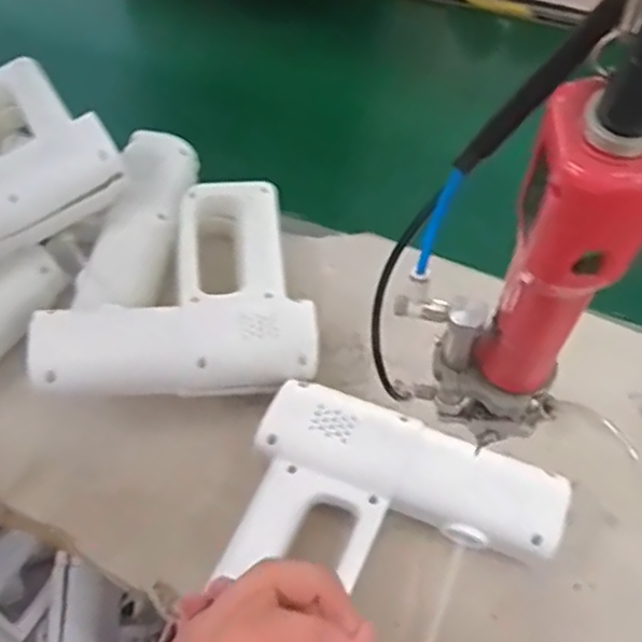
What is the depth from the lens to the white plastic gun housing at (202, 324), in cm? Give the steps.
Edges: (28, 326), (317, 326)
Real size parallel to the image plane ≈ 22.9 cm
Apparent size = 317 - 28 = 289 px
Focal length ≈ 700 px
Distance = focal length × real size / apparent size = 700 × 22.9 / 289 = 55.5 cm
